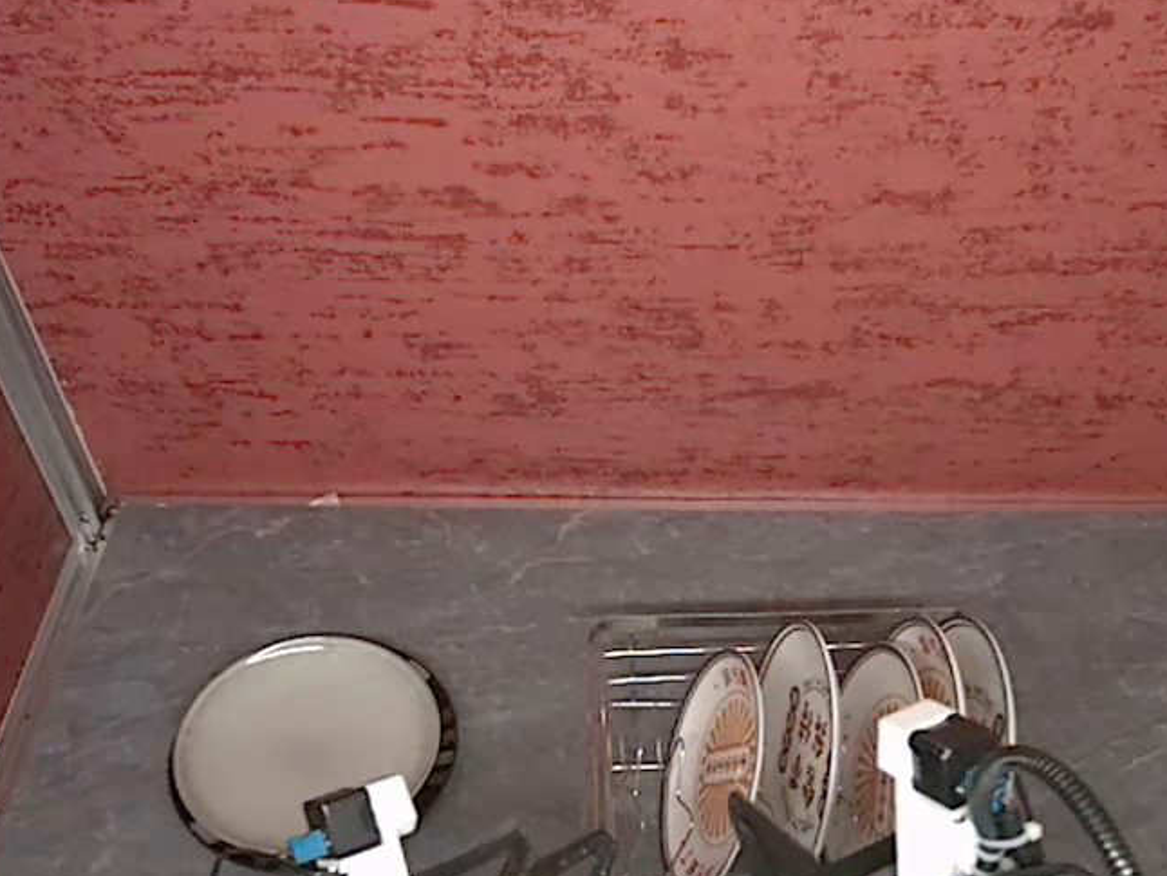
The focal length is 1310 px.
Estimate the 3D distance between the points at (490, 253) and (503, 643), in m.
0.328
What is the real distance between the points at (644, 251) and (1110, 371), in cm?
43.5
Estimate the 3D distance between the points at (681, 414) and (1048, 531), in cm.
36.6
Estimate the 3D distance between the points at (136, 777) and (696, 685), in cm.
45.8
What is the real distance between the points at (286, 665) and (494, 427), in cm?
29.6
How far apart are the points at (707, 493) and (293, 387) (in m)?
0.403
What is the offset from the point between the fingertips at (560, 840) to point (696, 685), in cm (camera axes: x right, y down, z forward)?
8.5, -7.7, 26.3
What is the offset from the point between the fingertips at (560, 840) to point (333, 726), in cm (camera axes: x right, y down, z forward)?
-20.6, -4.2, 31.4
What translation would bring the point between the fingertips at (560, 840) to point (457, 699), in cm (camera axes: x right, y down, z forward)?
-11.3, -6.1, 36.4
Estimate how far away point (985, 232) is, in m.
1.053
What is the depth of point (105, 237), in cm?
106.1
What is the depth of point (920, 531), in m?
1.242
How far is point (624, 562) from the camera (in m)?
1.210
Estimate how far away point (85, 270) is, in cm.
108.1
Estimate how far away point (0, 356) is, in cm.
111.4
